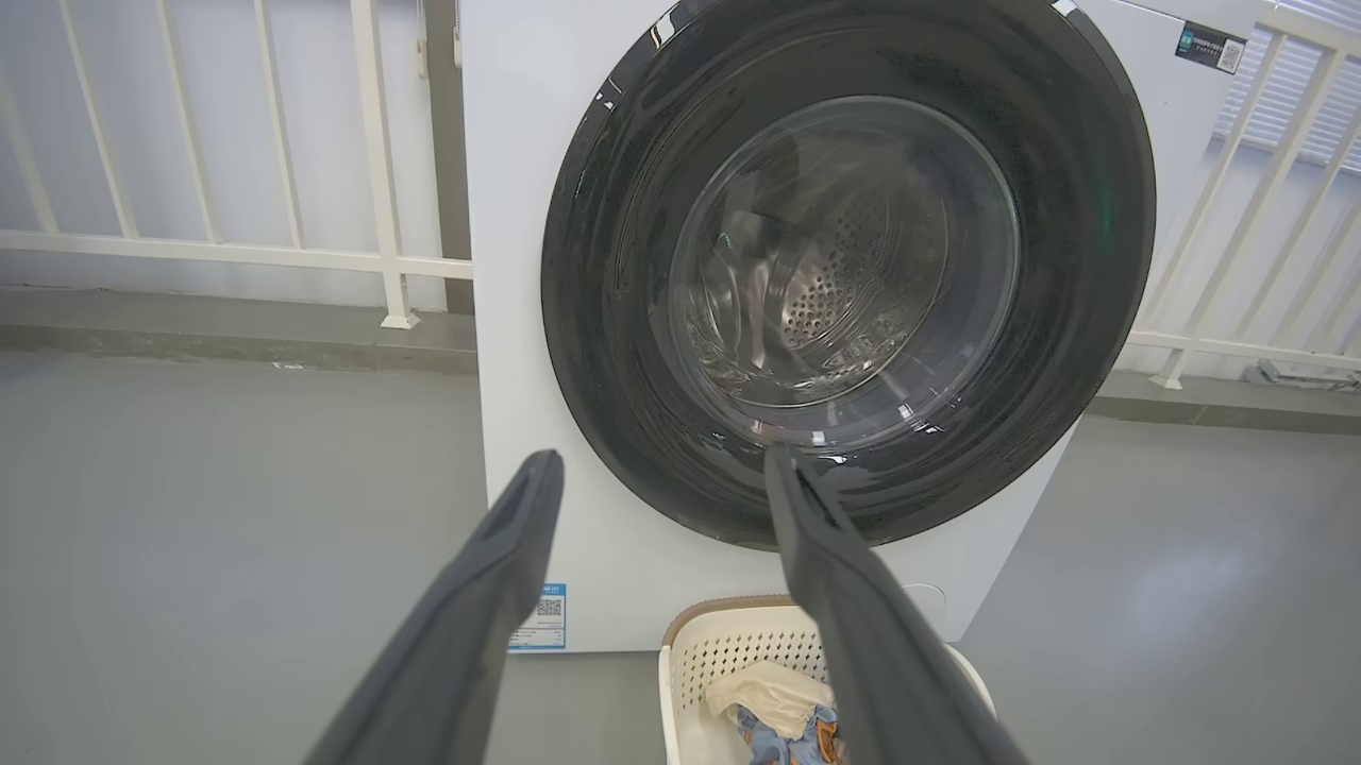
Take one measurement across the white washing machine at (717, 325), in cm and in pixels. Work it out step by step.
True span ≈ 49.1 cm
Endpoints: (477, 325), (1129, 325)
Span in pixels = 1129 - 477 = 652 px
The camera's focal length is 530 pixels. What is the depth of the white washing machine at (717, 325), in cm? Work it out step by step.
Distance = focal length · true span / span in pixels = 530 · 49.1 / 652 = 39.9 cm
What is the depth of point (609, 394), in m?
0.399
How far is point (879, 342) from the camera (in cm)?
46.9
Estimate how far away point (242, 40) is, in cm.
85.3
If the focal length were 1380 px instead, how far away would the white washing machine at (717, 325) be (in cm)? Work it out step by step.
Distance = focal length · true span / span in pixels = 1380 · 49.1 / 652 = 103.9 cm
